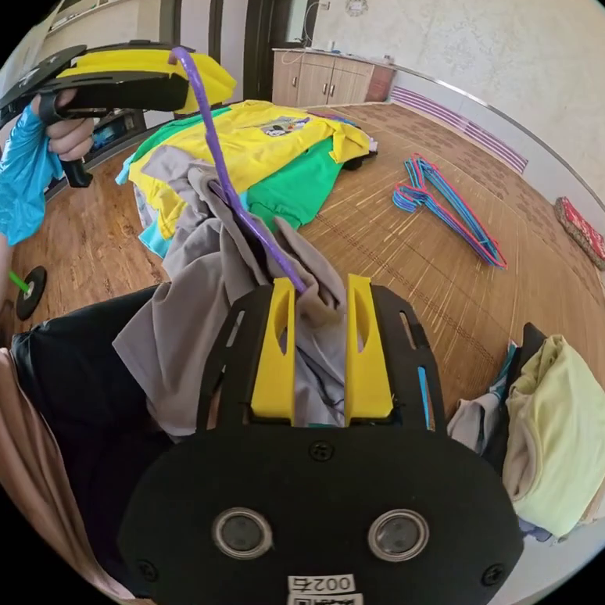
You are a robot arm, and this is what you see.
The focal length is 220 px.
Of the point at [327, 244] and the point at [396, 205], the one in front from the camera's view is the point at [327, 244].
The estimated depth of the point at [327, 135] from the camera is 51 cm.
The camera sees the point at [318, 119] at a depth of 51 cm.
